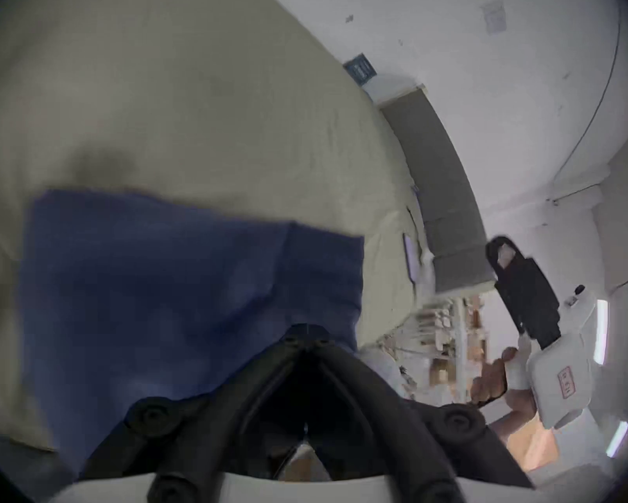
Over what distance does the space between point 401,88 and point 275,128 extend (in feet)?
4.238

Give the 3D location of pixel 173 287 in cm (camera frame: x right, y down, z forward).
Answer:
(-9.1, 2.5, 12.5)

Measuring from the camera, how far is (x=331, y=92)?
485 mm

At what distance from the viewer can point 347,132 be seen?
18.98 inches

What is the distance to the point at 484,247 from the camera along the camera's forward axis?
75.5 centimetres

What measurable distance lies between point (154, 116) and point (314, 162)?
236 millimetres

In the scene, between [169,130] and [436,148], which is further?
[436,148]

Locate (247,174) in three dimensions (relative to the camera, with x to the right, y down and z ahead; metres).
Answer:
(-0.066, -0.075, 0.204)

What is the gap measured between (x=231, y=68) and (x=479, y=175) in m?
2.817

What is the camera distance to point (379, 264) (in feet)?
1.495

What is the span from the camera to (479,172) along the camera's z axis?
6.437 ft

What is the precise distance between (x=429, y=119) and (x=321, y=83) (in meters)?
0.816

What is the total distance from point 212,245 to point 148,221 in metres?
0.050

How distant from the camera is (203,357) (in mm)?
129

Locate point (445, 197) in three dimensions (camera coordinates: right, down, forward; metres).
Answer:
(0.595, -0.234, 0.872)

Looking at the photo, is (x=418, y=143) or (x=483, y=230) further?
(x=418, y=143)

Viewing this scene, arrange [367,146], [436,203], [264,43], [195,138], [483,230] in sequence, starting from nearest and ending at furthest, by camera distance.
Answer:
[195,138]
[264,43]
[367,146]
[483,230]
[436,203]

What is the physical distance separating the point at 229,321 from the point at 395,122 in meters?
1.286

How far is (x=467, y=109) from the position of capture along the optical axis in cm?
117.4

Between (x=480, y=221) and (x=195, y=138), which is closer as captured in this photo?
(x=195, y=138)

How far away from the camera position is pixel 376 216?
498mm

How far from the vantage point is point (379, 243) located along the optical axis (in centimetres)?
47.4

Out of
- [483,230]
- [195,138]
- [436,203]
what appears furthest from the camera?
[436,203]
